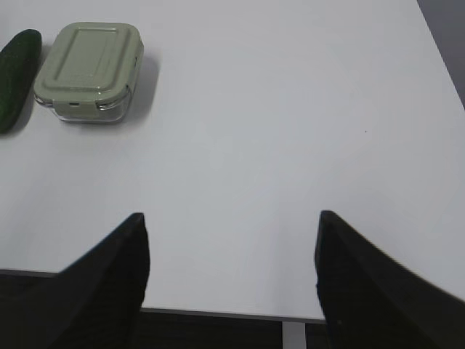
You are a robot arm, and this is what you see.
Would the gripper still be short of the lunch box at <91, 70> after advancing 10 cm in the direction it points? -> Yes.
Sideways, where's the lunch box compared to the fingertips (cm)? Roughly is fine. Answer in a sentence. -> Laterally, the lunch box lies away from the gripper tips by 15 cm left.
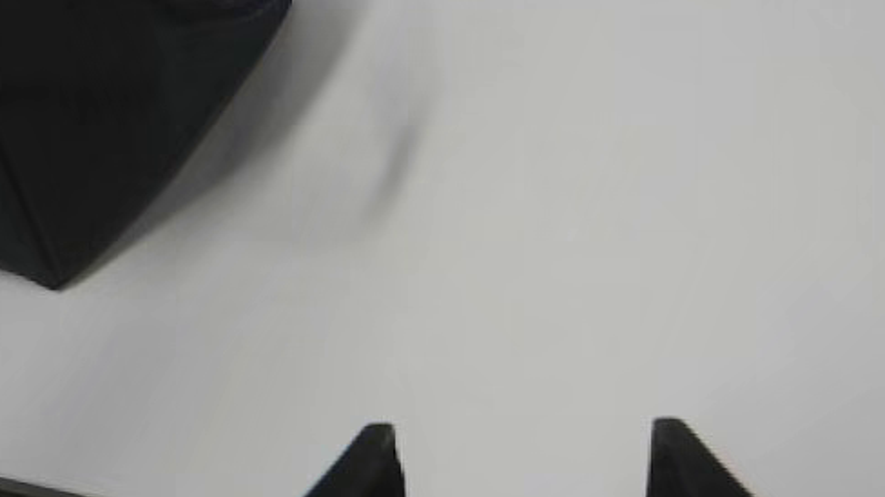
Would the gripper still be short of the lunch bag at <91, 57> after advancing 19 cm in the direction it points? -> Yes.
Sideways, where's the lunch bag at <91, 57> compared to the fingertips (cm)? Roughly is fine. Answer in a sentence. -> Laterally, the lunch bag at <91, 57> lies away from the gripper tips by 18 cm left.
